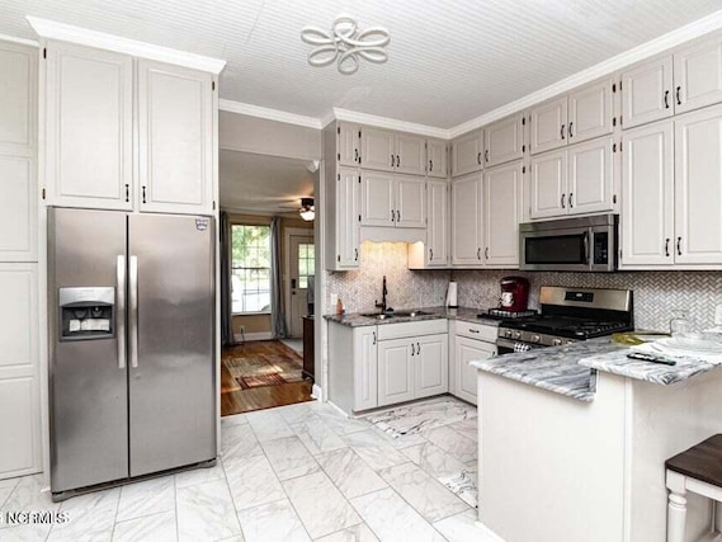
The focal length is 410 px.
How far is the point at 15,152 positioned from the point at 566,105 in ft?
12.5

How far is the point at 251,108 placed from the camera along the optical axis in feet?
12.0

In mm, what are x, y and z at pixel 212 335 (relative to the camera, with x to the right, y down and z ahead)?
(-977, 426, 2719)

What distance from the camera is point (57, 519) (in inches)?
86.9

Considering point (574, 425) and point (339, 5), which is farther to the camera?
point (339, 5)

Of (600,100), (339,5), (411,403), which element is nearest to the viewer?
(339,5)

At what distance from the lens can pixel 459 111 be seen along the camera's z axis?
3.77 metres

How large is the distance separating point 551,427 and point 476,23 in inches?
86.2

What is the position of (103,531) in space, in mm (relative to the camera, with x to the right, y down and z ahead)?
(-1312, 1325, 2108)

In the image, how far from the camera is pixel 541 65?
290cm

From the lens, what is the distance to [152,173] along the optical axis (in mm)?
2625

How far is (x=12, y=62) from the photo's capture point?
100 inches

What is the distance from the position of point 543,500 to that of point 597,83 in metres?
2.75

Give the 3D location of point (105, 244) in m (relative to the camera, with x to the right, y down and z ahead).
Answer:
(-1.49, -0.16, 2.41)

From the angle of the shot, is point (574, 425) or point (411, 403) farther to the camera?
point (411, 403)

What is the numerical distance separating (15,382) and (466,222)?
12.3 ft

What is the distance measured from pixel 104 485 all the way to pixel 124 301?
114 centimetres

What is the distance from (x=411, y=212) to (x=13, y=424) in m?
3.45

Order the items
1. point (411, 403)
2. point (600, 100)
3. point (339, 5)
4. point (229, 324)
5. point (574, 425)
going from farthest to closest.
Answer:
point (229, 324)
point (411, 403)
point (600, 100)
point (339, 5)
point (574, 425)

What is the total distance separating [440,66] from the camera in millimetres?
2917

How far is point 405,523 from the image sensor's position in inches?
84.6

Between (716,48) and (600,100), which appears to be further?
(600,100)

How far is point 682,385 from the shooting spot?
5.40ft
